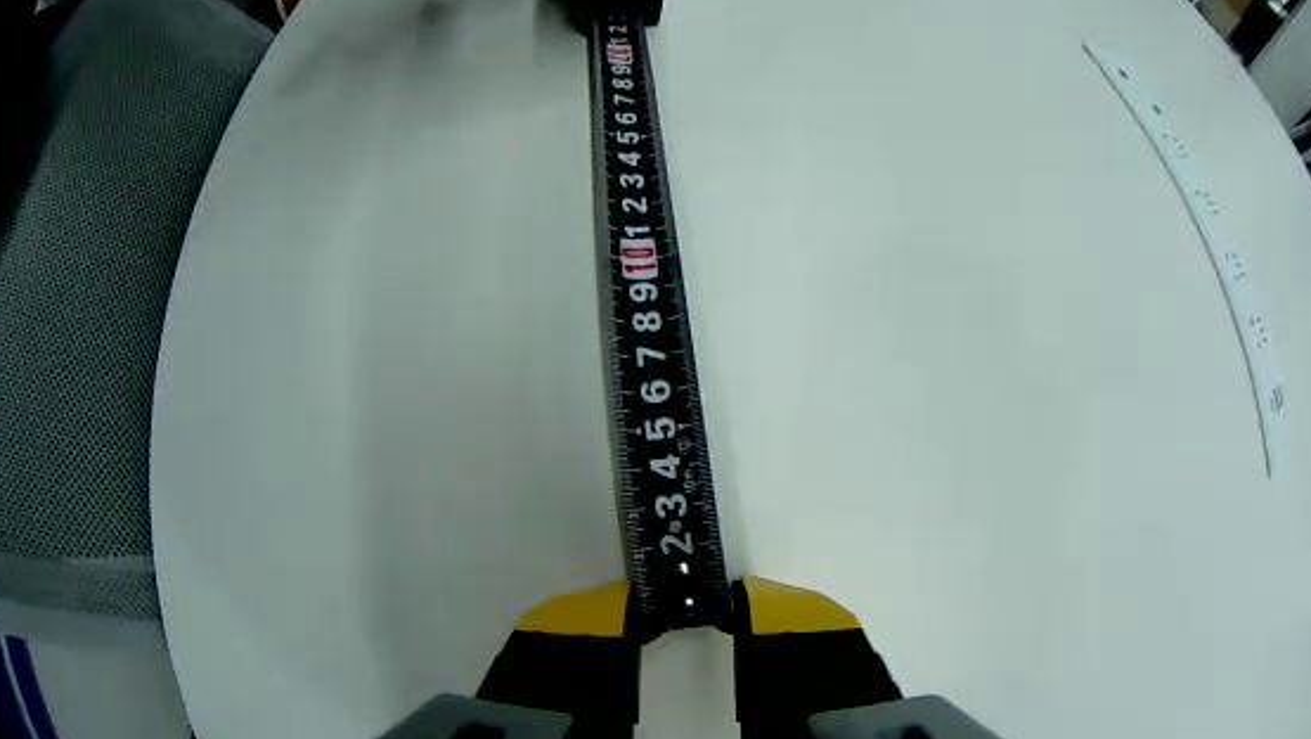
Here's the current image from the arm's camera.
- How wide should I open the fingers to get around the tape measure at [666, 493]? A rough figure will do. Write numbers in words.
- Twenty-two millimetres
